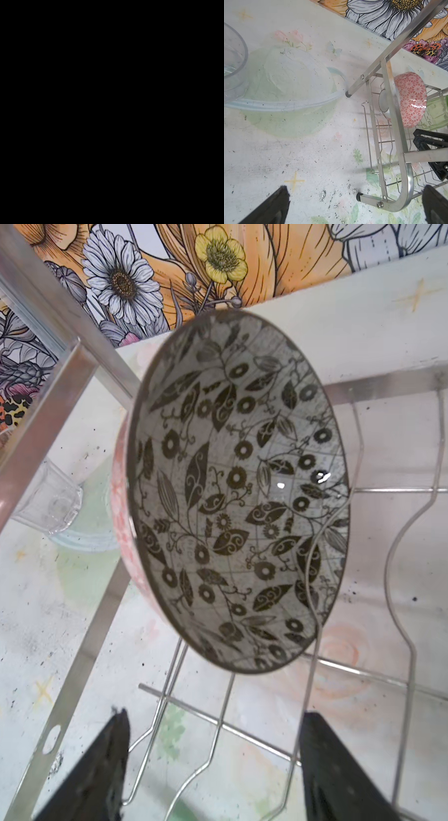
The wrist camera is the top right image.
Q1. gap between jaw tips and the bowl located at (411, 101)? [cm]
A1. 20.6 cm

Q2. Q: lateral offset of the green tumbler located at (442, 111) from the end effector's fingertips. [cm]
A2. right 21.5 cm

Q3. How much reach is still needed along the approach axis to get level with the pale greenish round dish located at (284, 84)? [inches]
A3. 8.6 in

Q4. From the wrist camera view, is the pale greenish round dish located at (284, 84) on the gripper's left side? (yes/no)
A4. yes

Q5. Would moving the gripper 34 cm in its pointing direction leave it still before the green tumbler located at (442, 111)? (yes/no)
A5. no

